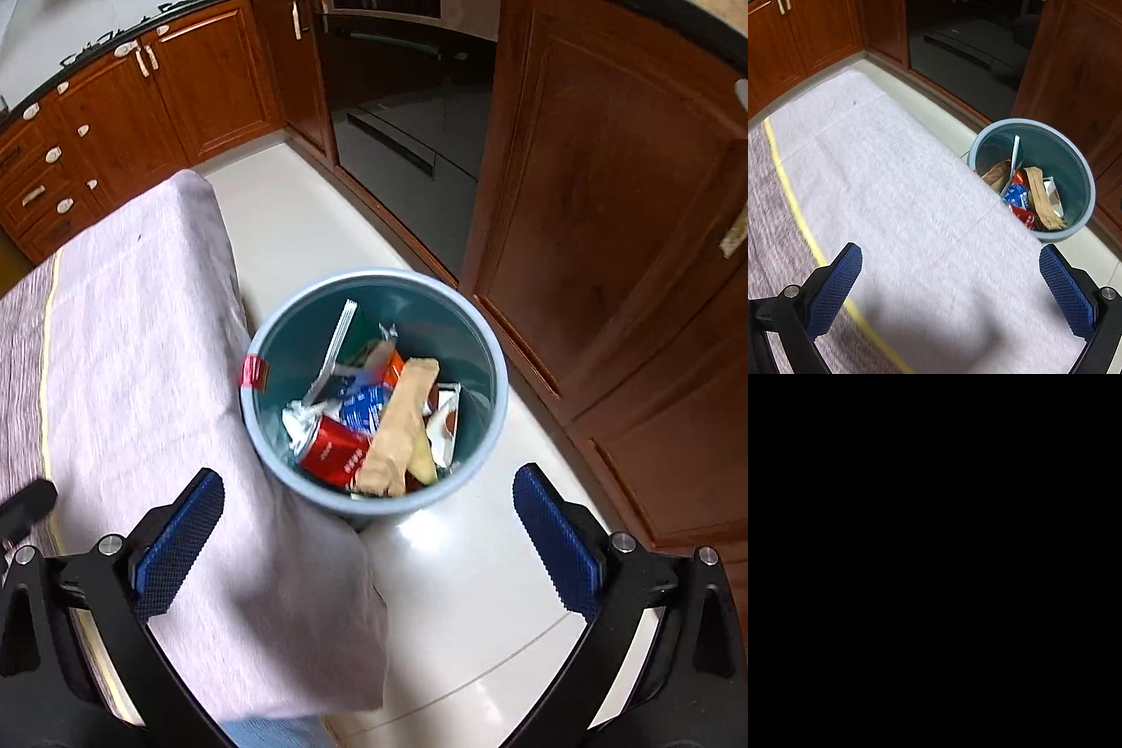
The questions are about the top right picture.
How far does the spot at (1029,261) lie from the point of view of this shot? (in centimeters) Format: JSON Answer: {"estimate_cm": 21.2}
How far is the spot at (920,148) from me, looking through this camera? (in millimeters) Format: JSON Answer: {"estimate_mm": 282}
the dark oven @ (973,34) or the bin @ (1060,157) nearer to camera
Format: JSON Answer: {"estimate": "bin"}
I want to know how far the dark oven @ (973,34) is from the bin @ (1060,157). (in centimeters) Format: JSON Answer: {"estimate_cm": 49.8}
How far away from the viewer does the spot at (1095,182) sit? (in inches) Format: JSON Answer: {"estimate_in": 22.6}
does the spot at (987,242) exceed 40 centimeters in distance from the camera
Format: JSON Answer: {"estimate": false}
